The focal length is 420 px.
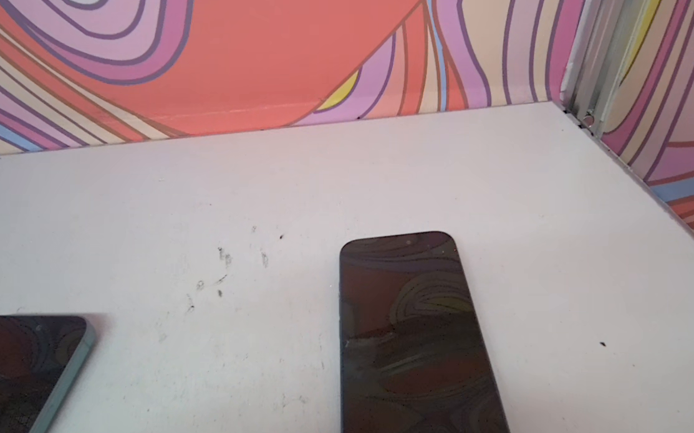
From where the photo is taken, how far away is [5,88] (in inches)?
15.76

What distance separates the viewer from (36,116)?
0.42m

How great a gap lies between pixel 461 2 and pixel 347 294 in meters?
0.29

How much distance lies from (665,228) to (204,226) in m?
0.31

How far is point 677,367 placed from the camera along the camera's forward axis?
0.633 ft

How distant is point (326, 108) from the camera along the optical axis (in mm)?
436

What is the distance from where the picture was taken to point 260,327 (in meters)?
0.23

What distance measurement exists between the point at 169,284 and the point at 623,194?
317mm

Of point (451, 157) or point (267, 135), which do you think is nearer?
point (451, 157)

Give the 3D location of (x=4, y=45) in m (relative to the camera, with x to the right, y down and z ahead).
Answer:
(-0.289, -0.134, 0.382)

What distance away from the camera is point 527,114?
396 mm

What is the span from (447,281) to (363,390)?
7.8 cm

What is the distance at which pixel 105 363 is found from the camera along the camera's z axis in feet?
0.72

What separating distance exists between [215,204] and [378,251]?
135 millimetres

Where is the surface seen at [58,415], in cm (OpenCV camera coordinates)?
(-13.6, 8.9, 20.0)

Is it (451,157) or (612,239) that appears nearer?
(612,239)

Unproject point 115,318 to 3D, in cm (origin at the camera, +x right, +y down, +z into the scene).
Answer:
(-13.1, 5.5, 24.3)

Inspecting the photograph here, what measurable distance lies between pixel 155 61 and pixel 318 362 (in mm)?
315

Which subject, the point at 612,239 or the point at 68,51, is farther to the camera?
the point at 68,51

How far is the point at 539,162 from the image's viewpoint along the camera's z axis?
1.099 ft

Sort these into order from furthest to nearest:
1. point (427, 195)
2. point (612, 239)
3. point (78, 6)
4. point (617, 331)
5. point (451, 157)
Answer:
1. point (78, 6)
2. point (451, 157)
3. point (427, 195)
4. point (612, 239)
5. point (617, 331)

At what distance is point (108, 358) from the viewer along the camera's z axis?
22.3 centimetres

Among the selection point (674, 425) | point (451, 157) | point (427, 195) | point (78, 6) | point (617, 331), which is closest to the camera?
point (674, 425)
